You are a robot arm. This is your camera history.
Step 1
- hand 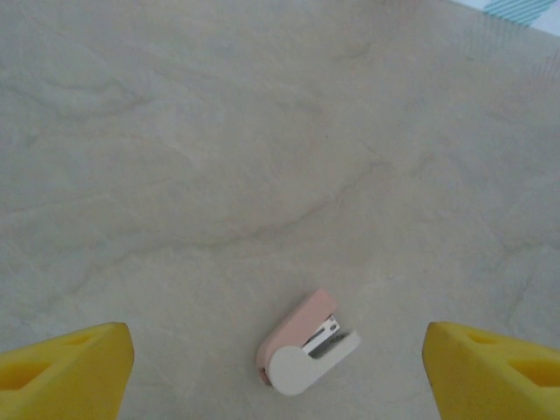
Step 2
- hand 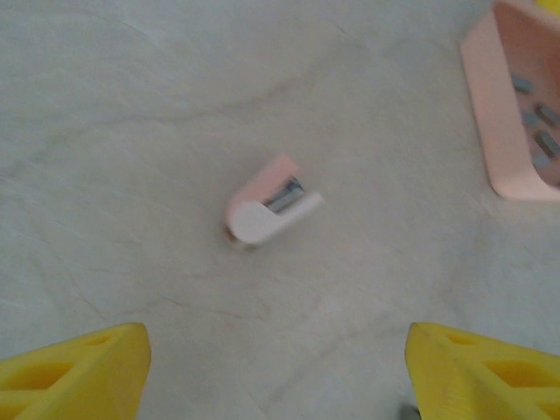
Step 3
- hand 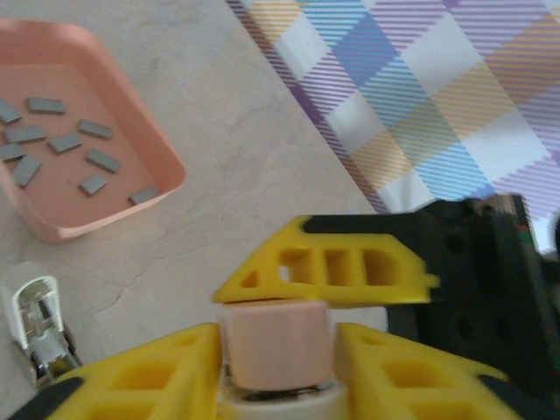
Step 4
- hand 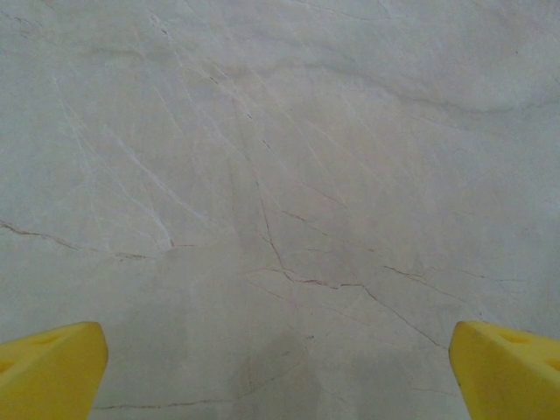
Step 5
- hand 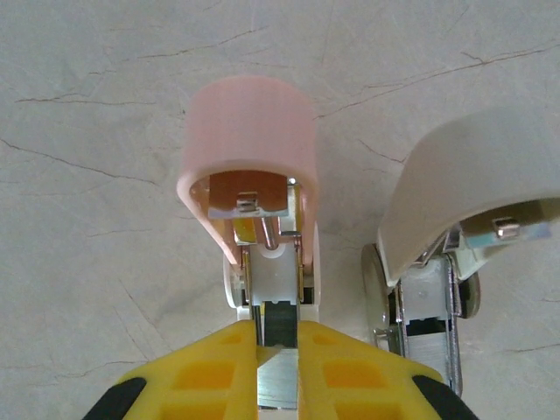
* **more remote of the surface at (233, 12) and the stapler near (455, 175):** the surface at (233, 12)
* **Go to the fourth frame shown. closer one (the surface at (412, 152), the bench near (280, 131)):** the bench near (280, 131)
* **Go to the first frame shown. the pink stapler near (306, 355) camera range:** 19.7 centimeters
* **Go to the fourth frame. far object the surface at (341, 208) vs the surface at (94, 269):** the surface at (341, 208)
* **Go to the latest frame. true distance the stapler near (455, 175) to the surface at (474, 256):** 4.3 centimeters
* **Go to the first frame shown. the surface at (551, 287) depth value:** 31.5 centimeters
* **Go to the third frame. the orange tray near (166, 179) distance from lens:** 33.3 centimeters
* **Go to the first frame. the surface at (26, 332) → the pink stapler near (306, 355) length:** 15.3 centimeters
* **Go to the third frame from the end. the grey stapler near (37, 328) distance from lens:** 20.9 centimeters
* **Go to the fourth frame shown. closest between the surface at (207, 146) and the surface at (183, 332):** the surface at (183, 332)
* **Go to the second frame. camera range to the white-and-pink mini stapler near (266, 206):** 20.8 centimeters
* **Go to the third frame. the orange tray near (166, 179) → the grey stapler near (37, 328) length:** 16.6 centimeters
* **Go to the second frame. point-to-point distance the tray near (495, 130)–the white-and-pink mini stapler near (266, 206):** 21.7 centimeters
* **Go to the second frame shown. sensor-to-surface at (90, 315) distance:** 18.8 centimeters
